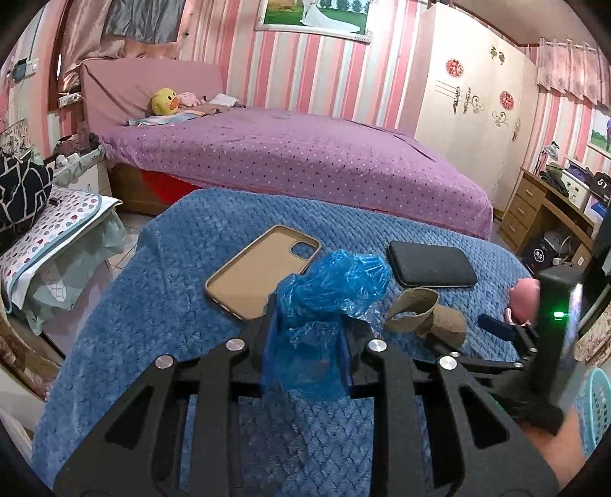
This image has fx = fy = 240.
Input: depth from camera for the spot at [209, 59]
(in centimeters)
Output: Roughly 194cm from the viewpoint.
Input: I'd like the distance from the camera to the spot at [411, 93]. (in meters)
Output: The spot at [411, 93] sits about 1.99m away.
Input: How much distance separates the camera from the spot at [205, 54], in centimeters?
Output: 182cm or so.
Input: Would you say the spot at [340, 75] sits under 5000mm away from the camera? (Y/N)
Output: Y
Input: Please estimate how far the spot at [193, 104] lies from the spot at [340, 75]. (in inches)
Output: Roughly 64in in a straight line.
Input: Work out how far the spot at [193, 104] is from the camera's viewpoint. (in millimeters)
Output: The camera is 1609mm from the spot at [193, 104].
